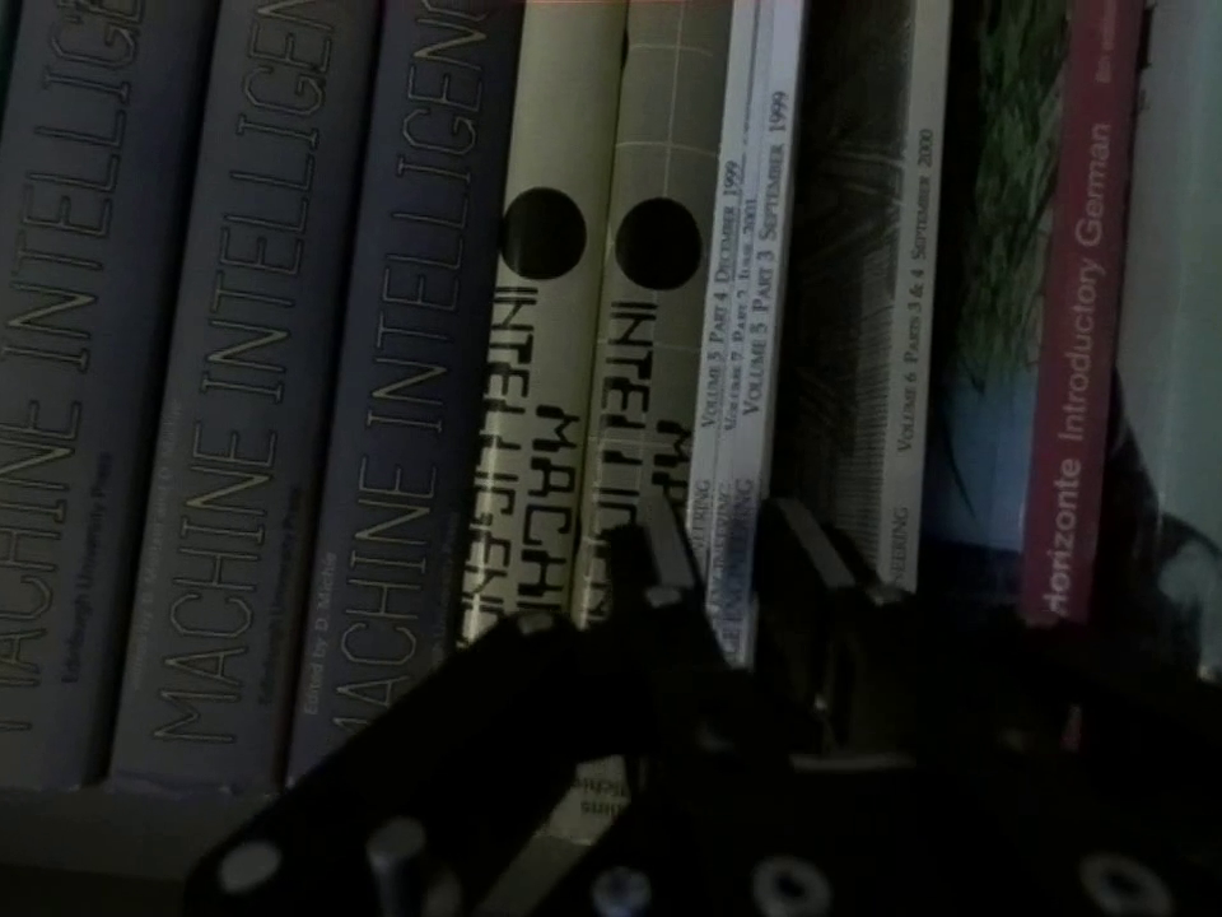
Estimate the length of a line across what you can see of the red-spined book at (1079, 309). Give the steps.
Actual size ≈ 1.6 cm
Endpoints: (1043, 306), (1117, 313)
Apparent size = √((1117 − 1043)² + (313 − 306)²) = 74 px
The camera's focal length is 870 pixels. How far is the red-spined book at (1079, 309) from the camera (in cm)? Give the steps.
Depth = focal length × actual size / apparent size = 870 × 1.6 / 74 = 18.8 cm
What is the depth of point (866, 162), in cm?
20.3
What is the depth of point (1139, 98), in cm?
18.3
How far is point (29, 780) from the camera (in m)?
0.202
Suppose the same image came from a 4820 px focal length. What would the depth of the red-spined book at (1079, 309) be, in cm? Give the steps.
Depth = focal length × actual size / apparent size = 4820 × 1.6 / 74 = 104.2 cm
